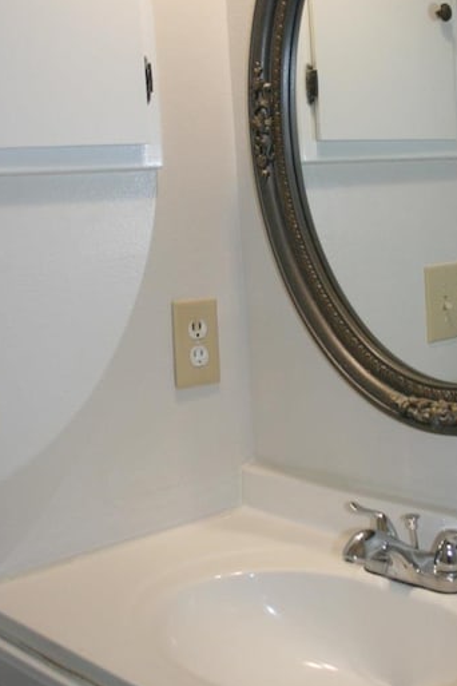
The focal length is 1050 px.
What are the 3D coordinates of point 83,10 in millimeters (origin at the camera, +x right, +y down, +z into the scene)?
(-180, -413, 1303)

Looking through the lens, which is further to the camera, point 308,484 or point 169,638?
point 308,484

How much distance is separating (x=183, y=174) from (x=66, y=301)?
0.82 ft

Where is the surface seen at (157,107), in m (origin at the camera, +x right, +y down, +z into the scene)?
(-0.09, -0.31, 1.39)

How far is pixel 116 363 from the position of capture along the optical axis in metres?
1.40

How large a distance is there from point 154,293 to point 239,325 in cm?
16

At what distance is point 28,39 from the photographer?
1.26m

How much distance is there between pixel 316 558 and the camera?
4.32 ft

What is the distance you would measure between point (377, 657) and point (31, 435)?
1.63 feet

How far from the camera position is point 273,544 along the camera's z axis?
1.37 metres

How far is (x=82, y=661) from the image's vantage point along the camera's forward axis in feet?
3.61

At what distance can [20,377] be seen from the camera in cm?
132

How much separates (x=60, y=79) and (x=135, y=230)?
0.22 m

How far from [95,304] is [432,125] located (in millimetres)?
487

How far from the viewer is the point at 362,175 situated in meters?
1.30

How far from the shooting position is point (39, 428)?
1339 millimetres

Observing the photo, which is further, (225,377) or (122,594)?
(225,377)

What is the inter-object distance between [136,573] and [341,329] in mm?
394

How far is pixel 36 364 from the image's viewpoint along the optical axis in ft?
4.36

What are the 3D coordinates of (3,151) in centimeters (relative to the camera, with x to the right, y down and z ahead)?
(-27, -23, 126)
